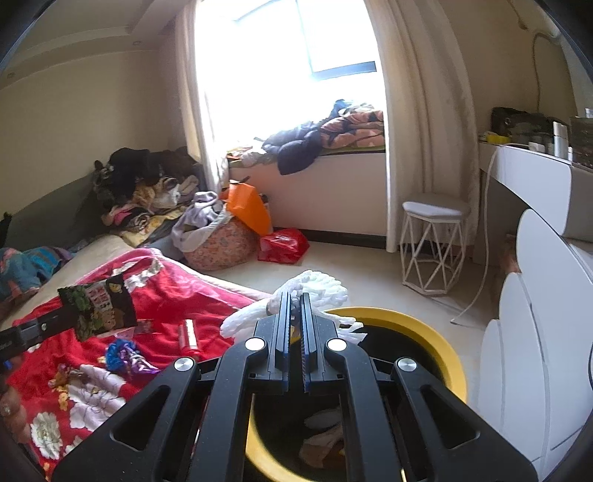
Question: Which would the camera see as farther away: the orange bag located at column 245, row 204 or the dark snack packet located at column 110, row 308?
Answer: the orange bag

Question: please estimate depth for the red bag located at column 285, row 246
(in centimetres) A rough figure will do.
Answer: ~154cm

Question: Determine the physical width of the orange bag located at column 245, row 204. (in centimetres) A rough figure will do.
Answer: ~23cm

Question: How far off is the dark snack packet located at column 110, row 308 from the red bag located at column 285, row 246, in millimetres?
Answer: ~1414mm

